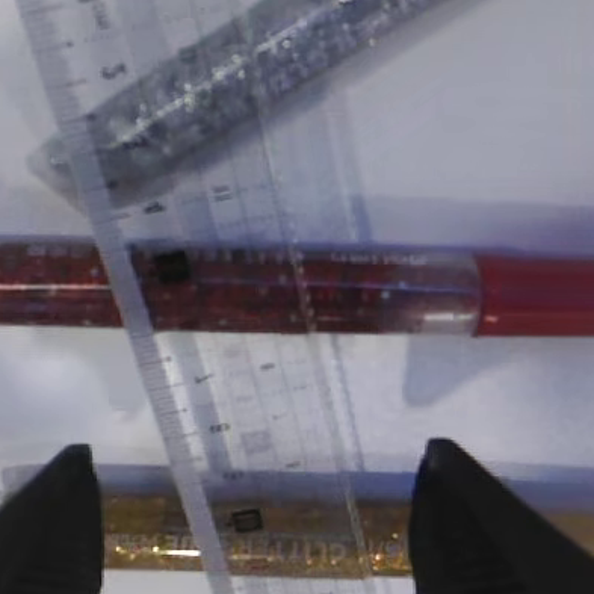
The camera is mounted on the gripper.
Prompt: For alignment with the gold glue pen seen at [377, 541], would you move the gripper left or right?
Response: Right

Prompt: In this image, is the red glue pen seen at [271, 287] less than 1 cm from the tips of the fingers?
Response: No

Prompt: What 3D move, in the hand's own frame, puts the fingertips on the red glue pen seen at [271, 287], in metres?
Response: Right: 0.003 m, then up: 0.025 m, then forward: 0.013 m

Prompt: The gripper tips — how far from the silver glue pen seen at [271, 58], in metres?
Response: Approx. 0.063 m

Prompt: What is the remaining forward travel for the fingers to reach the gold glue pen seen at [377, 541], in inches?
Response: Approx. 0.5 in

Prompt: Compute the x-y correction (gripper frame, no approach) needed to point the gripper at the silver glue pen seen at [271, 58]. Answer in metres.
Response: Right: 0.003 m, then up: 0.061 m

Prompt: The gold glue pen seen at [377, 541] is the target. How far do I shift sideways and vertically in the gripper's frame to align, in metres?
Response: Right: 0.024 m, then down: 0.027 m

